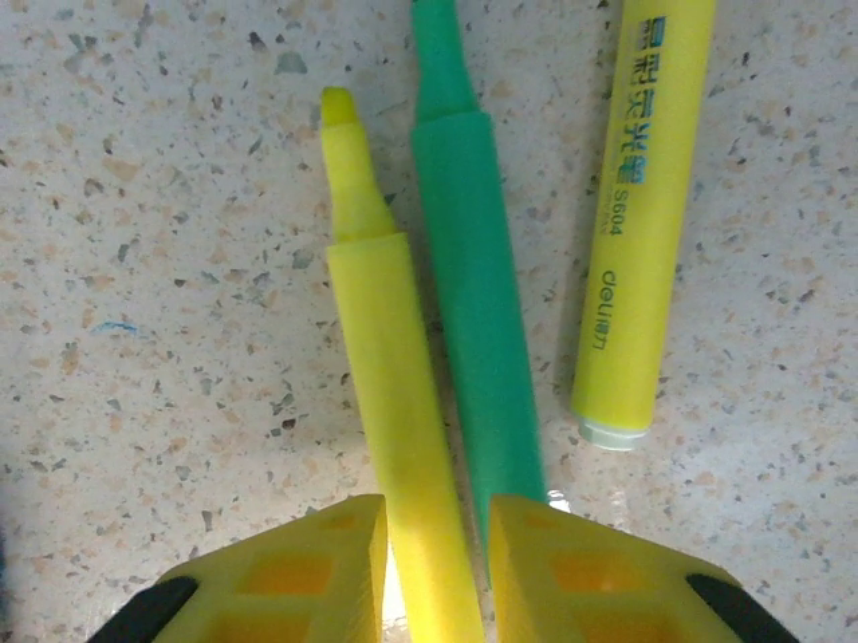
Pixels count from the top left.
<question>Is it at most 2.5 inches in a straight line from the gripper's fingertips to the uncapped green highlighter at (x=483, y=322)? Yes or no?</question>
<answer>Yes.</answer>
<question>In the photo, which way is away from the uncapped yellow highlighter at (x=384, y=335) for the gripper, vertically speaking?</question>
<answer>down</answer>
